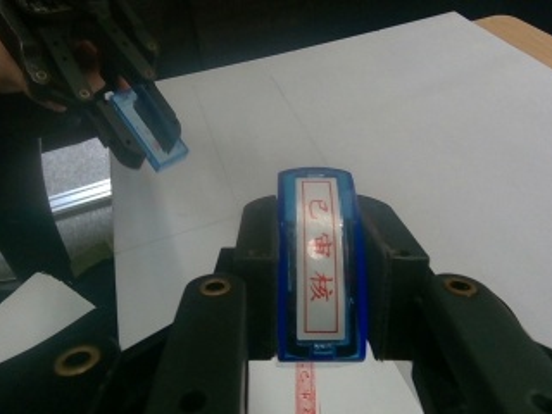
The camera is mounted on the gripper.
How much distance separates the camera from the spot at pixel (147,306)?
About 27.3 cm from the camera.
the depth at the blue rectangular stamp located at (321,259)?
8.7 cm, roughly.
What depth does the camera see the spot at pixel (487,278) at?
Depth: 26.1 cm.
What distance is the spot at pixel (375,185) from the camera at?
The spot at pixel (375,185) sits about 32.9 cm away.
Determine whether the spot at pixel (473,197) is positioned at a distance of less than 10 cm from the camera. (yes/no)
No
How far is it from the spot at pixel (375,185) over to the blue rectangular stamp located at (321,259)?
Around 25.6 cm, point to point.
